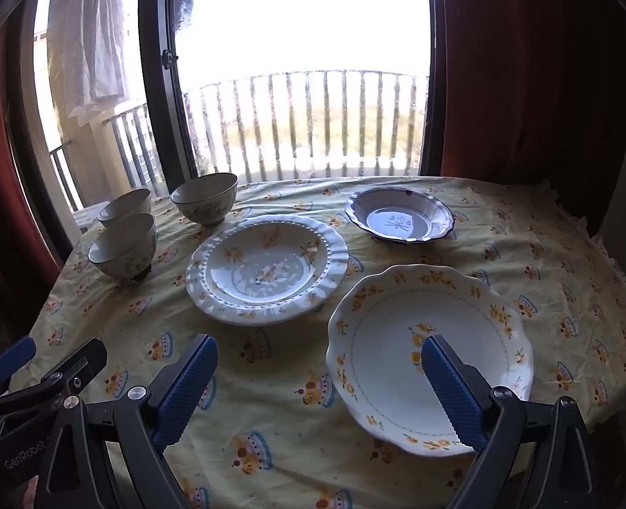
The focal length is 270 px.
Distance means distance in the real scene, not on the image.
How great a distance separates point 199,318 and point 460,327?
0.999ft

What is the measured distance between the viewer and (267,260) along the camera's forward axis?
1.181 ft

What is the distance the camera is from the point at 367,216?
437 mm

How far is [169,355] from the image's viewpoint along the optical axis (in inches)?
9.89

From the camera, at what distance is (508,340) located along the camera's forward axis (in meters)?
0.21

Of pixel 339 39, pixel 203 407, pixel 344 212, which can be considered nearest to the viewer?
pixel 203 407

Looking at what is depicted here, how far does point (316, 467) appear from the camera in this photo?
0.16 m

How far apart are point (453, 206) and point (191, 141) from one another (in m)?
0.73

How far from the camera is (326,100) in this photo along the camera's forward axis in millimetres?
654

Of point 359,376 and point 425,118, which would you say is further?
point 425,118

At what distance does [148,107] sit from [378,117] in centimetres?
66.4

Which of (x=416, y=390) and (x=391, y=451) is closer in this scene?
(x=391, y=451)

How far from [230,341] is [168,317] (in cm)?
9.8

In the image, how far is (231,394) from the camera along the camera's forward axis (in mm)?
219

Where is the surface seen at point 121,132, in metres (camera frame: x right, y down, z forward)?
(-1.800, -1.166, 1.817)

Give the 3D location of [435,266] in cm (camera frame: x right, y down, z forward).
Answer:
(14.5, 1.4, 29.0)

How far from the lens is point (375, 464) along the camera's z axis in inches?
6.36

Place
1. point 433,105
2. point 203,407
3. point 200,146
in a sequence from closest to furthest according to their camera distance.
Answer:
point 203,407, point 433,105, point 200,146

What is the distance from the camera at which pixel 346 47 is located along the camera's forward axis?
1.796 ft

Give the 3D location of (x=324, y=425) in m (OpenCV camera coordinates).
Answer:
(0.009, 0.147, 0.194)

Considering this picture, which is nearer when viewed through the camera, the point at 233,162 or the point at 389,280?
the point at 389,280

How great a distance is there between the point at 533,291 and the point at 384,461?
318 millimetres

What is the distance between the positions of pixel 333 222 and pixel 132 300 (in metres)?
0.34
